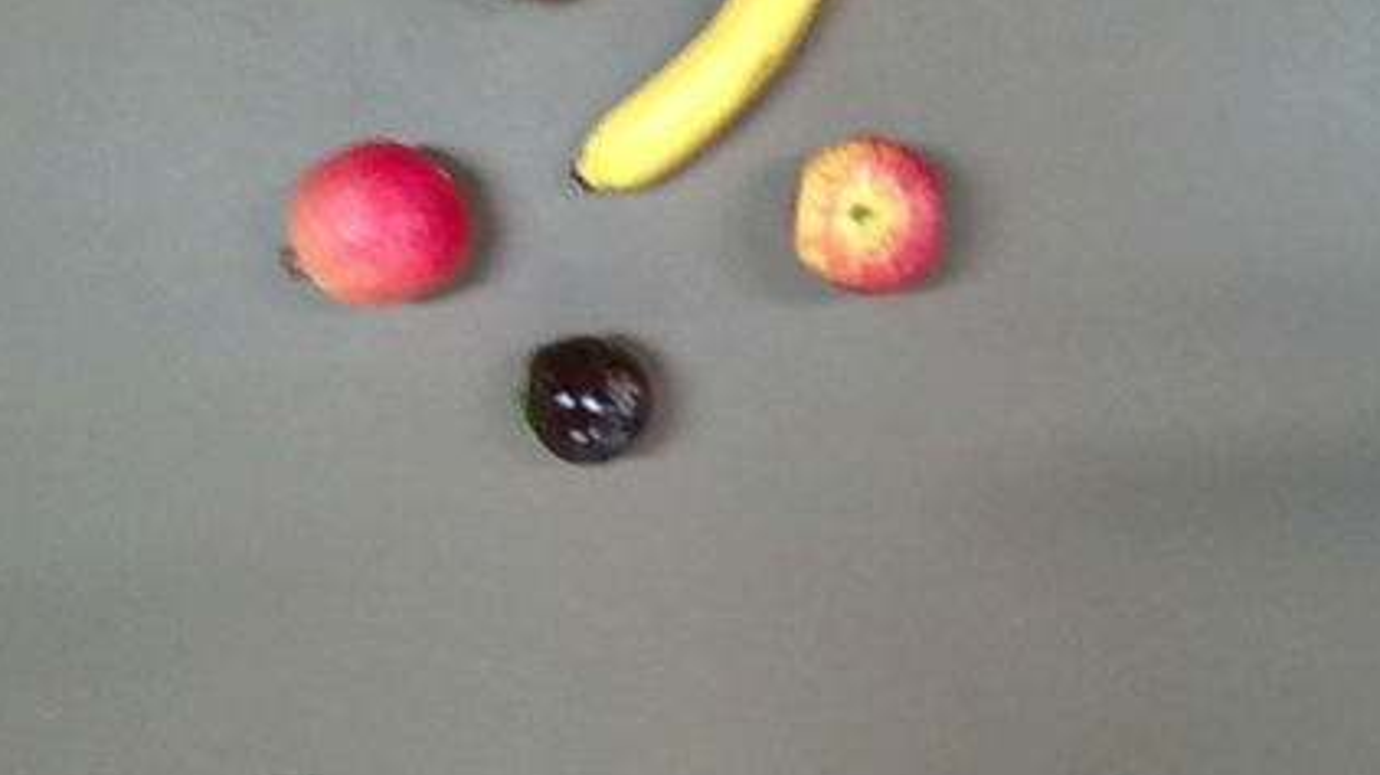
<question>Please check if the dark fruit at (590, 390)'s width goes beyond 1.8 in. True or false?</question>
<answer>True.</answer>
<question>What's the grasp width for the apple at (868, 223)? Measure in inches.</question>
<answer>2.6 in.</answer>
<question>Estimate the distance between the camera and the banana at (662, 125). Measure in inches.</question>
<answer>22.6 in.</answer>
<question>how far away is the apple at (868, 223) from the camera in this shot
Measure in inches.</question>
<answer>21.5 in.</answer>
